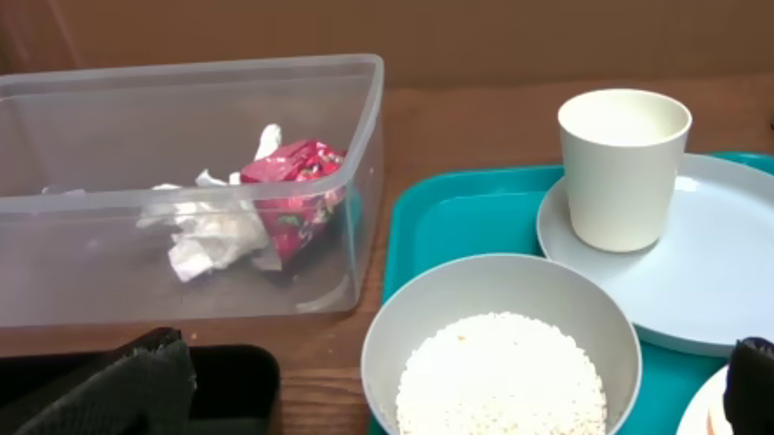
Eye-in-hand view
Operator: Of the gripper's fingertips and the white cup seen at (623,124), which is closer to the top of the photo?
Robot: the white cup seen at (623,124)
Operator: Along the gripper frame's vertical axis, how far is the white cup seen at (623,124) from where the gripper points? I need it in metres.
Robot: down by 0.067 metres
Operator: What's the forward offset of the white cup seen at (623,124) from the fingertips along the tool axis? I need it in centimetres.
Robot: 26.4 centimetres
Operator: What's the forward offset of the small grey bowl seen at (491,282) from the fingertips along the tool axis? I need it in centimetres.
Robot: 17.0 centimetres
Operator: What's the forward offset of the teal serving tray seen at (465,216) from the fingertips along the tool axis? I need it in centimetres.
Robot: 27.6 centimetres
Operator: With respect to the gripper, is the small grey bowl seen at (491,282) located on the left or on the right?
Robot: right
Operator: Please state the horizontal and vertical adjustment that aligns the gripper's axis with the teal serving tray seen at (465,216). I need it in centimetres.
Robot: right by 0.3 centimetres / down by 14.3 centimetres
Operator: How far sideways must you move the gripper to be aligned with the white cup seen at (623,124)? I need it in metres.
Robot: right by 0.104 metres
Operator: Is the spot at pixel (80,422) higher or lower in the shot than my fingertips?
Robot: lower
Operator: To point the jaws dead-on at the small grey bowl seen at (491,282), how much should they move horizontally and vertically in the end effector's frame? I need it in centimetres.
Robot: right by 1.7 centimetres / down by 11.9 centimetres
